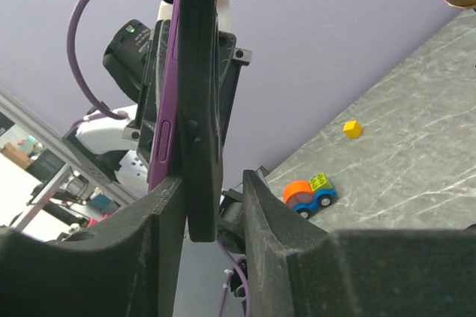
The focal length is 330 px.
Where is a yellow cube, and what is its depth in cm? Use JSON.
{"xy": [352, 129], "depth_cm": 66.8}
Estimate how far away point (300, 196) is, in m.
0.600
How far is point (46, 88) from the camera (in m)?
0.737
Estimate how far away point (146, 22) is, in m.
0.711
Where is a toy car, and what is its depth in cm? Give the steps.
Pixel: (310, 196)
Endpoints: (300, 180), (317, 209)
Apparent span = sqrt((317 - 300)^2 + (209 - 180)^2) = 34 px
True span: about 5.9 cm
Depth = focal length * true span / apparent span = 330 * 5.9 / 34 = 57.3 cm
